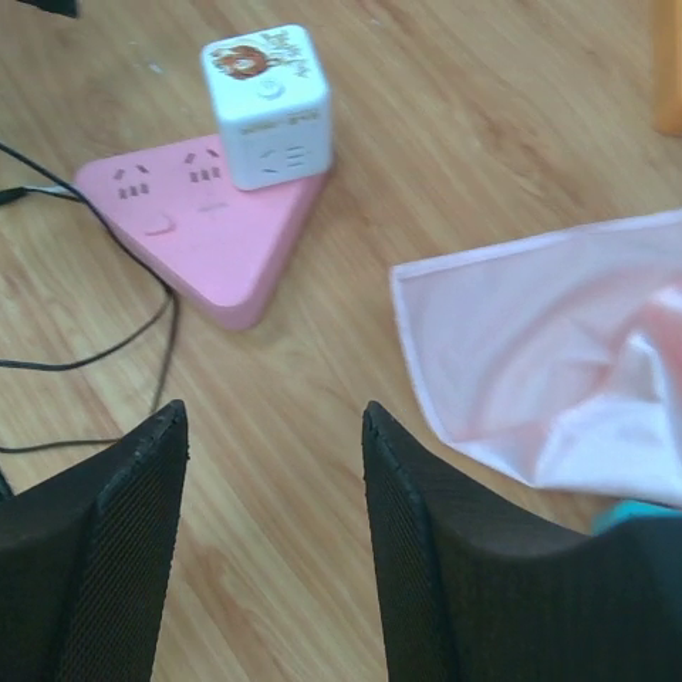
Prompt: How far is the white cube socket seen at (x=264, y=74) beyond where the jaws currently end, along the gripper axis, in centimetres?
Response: about 20.9 centimeters

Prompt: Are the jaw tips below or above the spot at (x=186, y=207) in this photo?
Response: below

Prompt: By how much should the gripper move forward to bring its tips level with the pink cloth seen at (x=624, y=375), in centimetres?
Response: about 11.5 centimeters

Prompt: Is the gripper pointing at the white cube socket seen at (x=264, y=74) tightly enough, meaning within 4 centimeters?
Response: yes

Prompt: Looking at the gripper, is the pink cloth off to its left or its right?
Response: right

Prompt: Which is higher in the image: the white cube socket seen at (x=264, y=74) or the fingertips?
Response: the white cube socket seen at (x=264, y=74)

